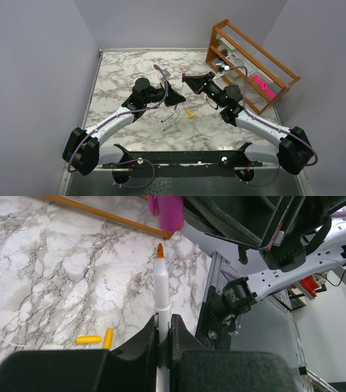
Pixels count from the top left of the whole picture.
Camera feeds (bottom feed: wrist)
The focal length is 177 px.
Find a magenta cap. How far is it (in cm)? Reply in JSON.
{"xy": [167, 209], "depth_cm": 7.0}
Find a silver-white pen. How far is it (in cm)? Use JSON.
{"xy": [162, 290], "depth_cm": 9.6}
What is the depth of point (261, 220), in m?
0.110
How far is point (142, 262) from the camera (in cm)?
49.1
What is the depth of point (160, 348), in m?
0.095
